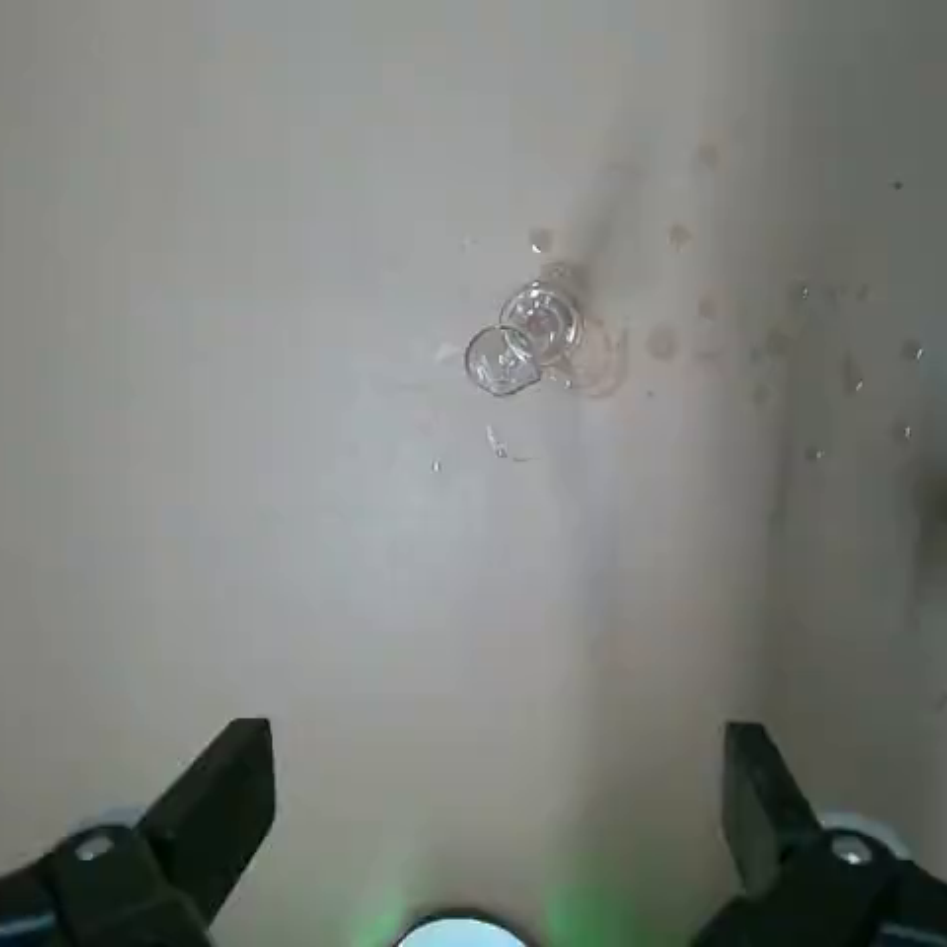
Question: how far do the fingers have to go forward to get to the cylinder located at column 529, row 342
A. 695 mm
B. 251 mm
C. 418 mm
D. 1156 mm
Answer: C. 418 mm

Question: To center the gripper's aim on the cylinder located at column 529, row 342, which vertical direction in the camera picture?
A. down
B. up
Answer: B. up

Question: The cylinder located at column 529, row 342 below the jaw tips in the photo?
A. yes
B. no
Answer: B. no

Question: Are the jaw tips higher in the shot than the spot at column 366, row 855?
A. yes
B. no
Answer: A. yes

